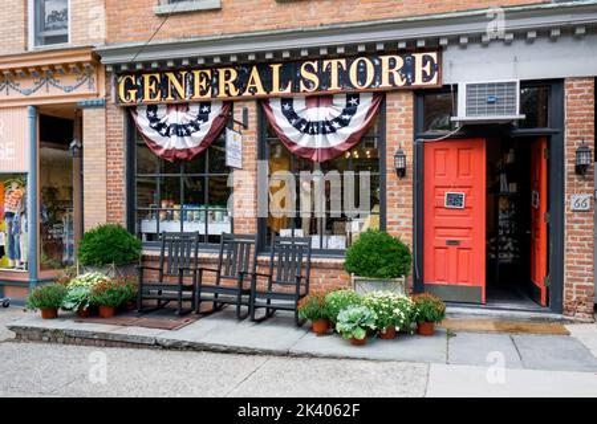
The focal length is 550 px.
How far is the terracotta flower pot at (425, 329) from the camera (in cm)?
689.8
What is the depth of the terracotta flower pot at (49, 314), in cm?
793.4
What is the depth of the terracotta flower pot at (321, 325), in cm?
695.3
